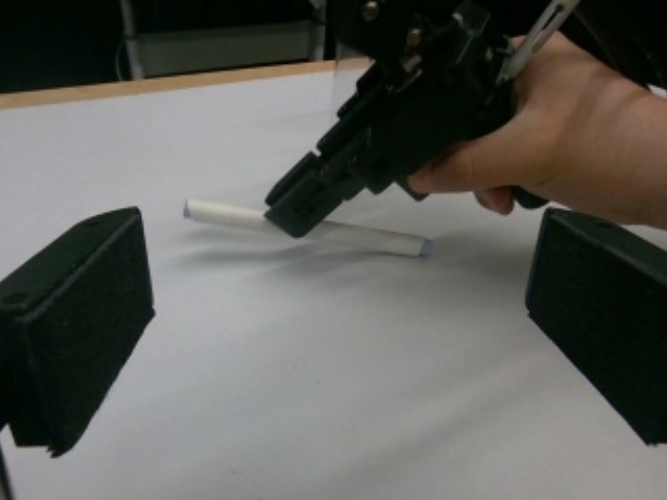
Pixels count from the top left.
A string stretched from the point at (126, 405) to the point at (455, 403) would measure 14.4 centimetres.
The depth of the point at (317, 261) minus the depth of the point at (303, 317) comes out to 3.7 centimetres.
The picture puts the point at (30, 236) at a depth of 26.6 centimetres.
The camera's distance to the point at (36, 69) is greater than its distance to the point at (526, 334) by 140.5 centimetres.
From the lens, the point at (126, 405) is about 18.6 centimetres away.
